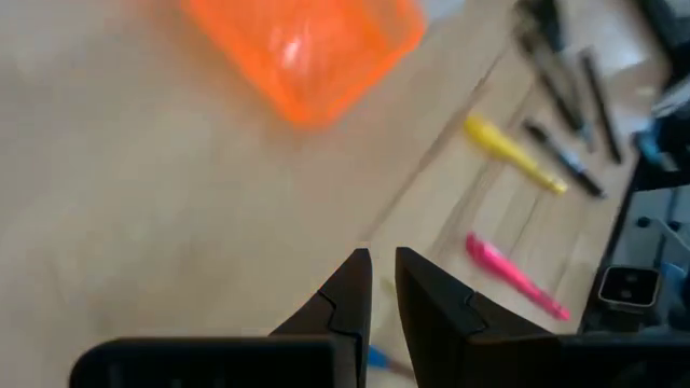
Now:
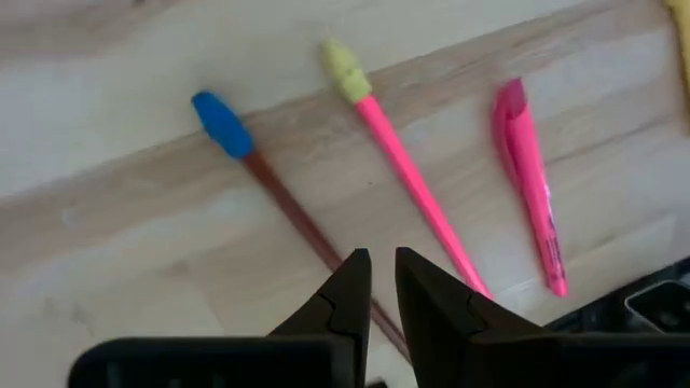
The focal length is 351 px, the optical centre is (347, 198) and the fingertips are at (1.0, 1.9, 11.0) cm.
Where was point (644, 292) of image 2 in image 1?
[604, 283]
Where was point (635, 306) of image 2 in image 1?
[607, 296]
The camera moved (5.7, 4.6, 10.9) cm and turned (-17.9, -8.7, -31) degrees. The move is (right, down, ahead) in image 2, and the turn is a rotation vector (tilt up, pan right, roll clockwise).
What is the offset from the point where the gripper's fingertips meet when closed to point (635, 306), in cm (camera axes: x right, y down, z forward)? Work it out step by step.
Same point in image 1: (607, 296)
Lens distortion: small, but the point shifts too little to triangulate reliably
Depth ≈ 21.7 cm
Right of the camera ≈ 18.1 cm
Down from the camera ≈ 6.8 cm
Offset = (right, down, depth) − fingertips = (18.1, 6.8, 21.7) − (1.0, 1.9, 11.0) = (17.1, 4.9, 10.7) cm
Would closing now pinch that exact spot? no
